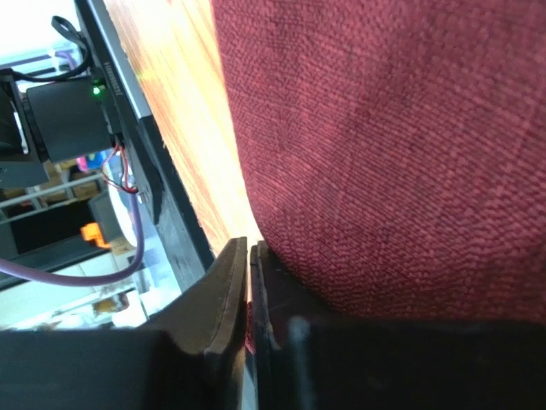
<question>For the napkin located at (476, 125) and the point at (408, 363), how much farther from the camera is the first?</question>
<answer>2.7 cm.</answer>
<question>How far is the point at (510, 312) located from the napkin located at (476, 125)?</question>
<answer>2.8 cm.</answer>
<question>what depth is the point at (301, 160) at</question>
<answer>10.1 cm.</answer>
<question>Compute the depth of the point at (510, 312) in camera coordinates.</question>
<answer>6.6 cm.</answer>
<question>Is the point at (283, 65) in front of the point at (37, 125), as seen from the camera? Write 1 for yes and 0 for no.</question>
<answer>1</answer>
